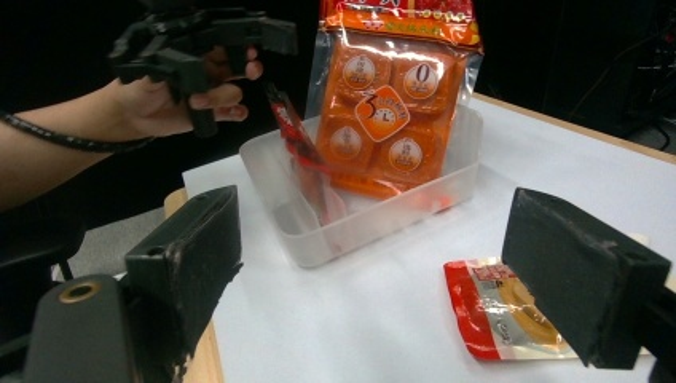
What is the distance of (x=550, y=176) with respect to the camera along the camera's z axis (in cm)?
39.6

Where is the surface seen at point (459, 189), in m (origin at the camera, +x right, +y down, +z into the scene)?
(0.128, -0.002, 0.363)

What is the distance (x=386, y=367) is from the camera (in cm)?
24.8

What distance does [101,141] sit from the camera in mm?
353

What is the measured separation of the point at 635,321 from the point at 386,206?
266mm

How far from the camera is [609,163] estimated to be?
0.396m

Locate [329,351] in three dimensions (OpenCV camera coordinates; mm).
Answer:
(-6, 123, 265)

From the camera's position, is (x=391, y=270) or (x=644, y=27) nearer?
(x=391, y=270)

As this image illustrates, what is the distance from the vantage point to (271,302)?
0.315 metres

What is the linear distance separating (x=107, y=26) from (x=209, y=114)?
3.176 feet

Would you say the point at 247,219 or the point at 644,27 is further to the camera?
the point at 644,27

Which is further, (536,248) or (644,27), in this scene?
(644,27)

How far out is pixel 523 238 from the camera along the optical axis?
8.8 cm

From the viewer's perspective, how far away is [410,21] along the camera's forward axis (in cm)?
37.0

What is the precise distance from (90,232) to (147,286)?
6.268ft

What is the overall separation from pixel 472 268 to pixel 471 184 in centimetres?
10.5

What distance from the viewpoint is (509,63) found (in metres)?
1.527

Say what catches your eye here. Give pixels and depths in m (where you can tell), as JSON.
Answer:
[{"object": "orange snack bag", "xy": [394, 96], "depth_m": 0.375}, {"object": "clear tub", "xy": [367, 216]}, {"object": "red pouch", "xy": [298, 147], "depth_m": 0.314}]
